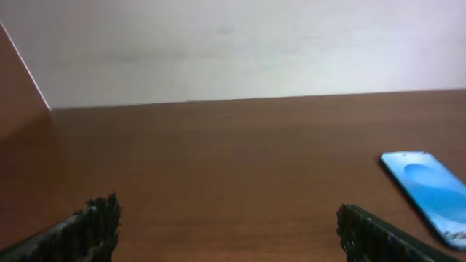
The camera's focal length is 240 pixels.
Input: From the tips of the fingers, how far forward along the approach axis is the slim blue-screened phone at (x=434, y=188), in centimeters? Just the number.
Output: 17.2
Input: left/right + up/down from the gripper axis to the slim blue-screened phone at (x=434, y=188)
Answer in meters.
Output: right 0.263 and down 0.130
